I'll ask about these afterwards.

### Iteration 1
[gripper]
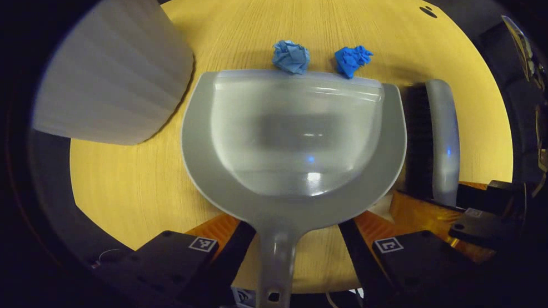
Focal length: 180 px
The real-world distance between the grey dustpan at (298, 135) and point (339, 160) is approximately 4.0 cm.

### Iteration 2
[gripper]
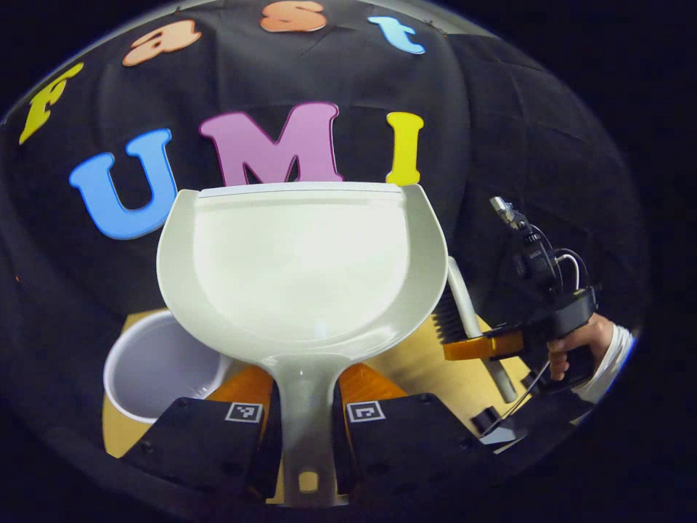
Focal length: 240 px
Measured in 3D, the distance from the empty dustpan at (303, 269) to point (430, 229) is 8.8 cm.
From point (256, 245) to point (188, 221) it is 5.2 cm.

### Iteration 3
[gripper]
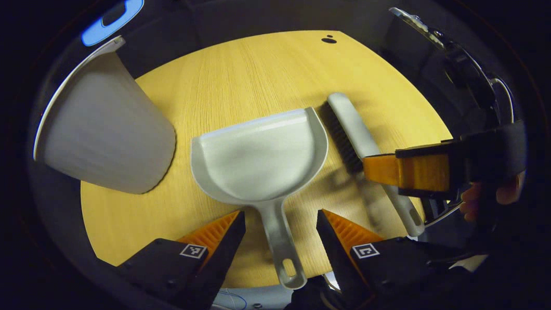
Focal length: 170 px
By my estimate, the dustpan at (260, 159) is 21.4 cm from the camera.
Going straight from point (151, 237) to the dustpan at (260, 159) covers 23.4 cm.

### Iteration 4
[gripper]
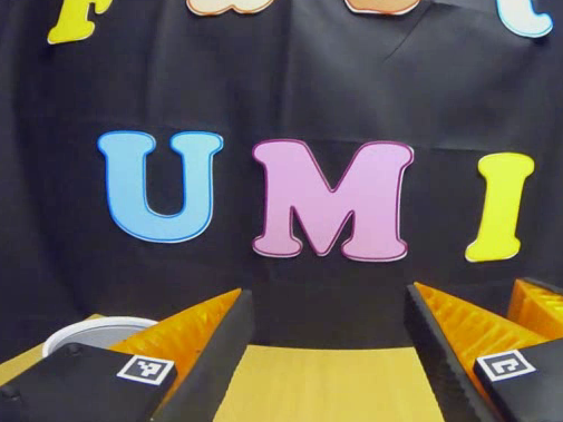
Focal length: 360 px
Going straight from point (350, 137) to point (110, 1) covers 57.3 cm.
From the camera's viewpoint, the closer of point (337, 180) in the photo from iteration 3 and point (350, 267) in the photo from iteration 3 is point (350, 267) in the photo from iteration 3.
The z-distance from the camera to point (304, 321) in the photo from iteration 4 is 67.9 cm.
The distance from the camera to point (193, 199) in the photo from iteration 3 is 20.2 cm.
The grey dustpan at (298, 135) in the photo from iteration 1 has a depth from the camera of 13.6 cm.
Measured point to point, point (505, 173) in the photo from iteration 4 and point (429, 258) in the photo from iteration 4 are 22.4 cm apart.
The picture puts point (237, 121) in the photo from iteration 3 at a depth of 24.2 cm.
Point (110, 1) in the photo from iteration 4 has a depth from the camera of 54.4 cm.
